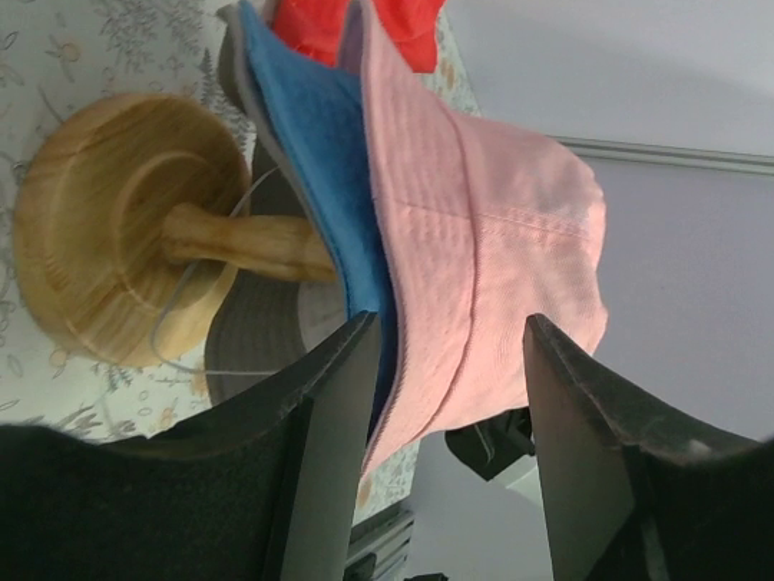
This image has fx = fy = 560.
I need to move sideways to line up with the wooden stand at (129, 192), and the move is 16.4 centimetres to the left.
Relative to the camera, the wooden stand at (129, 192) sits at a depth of 27.8 centimetres.
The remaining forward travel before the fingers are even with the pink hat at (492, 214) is 6.0 centimetres.
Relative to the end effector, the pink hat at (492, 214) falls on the right.
